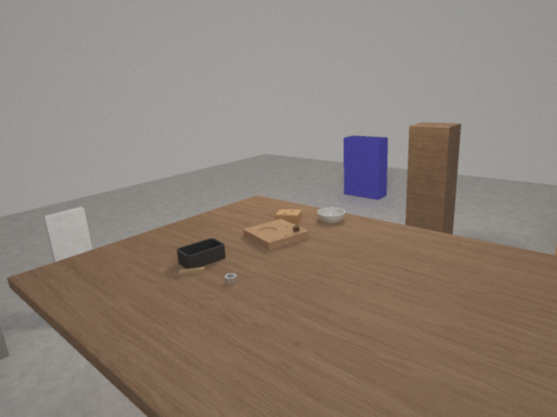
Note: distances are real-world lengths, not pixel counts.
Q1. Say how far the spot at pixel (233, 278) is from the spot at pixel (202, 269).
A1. around 4.3 inches

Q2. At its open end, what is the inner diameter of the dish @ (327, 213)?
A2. around 3.2 inches

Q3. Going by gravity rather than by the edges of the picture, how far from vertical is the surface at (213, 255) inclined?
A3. around 0 degrees

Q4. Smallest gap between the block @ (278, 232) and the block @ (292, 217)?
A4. around 0.4 inches

